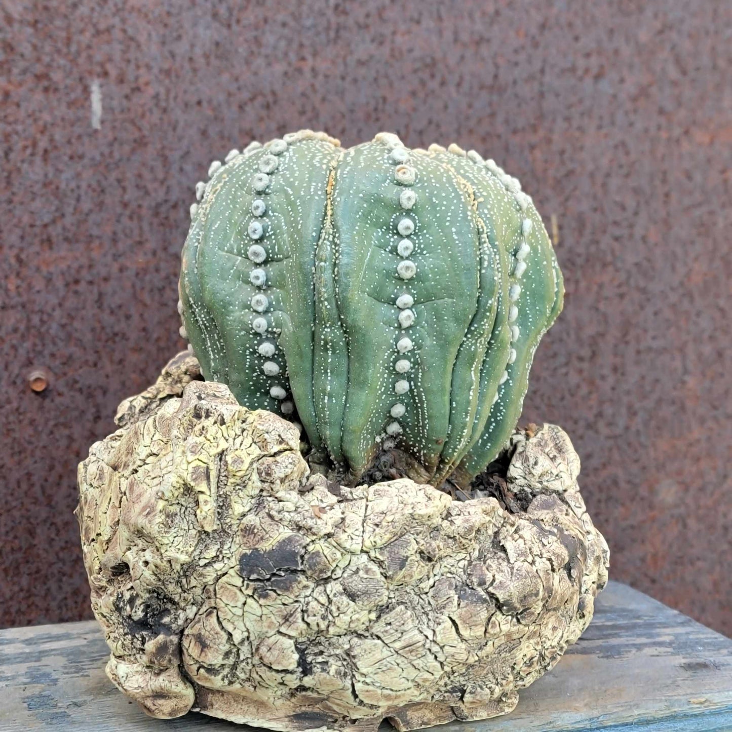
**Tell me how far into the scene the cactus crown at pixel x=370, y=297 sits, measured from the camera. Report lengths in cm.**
Around 30 centimetres

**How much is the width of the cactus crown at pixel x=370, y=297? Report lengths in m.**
Around 0.10 metres

